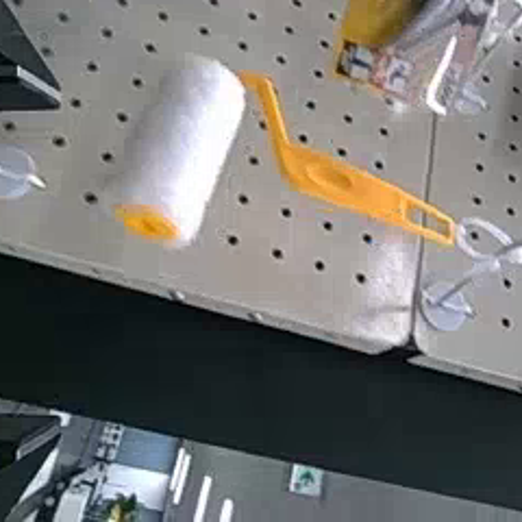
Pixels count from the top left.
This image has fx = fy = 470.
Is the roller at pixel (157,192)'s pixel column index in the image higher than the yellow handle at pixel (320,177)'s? No.
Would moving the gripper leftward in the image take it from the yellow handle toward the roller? Yes.
